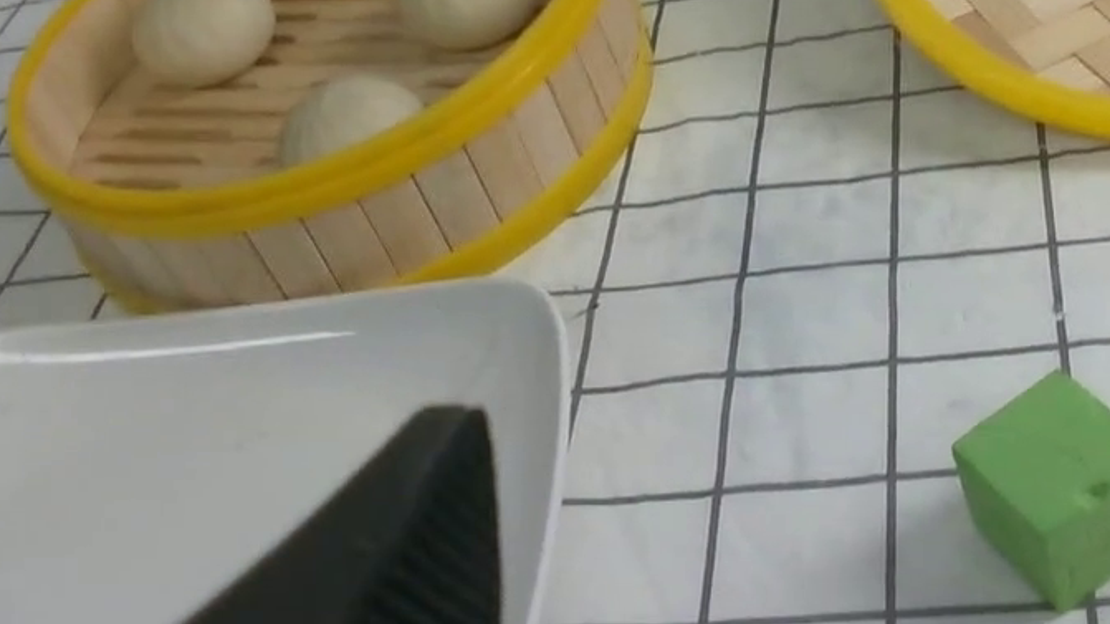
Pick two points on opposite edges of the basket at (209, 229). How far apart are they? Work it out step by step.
True size ~ 22.2 cm
Edges: (8, 127), (641, 21)
Apparent size = sqrt((641 - 8)**2 + (127 - 21)**2) = 642 px
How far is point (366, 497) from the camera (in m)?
0.099
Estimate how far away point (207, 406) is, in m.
0.476
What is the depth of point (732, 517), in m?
0.397
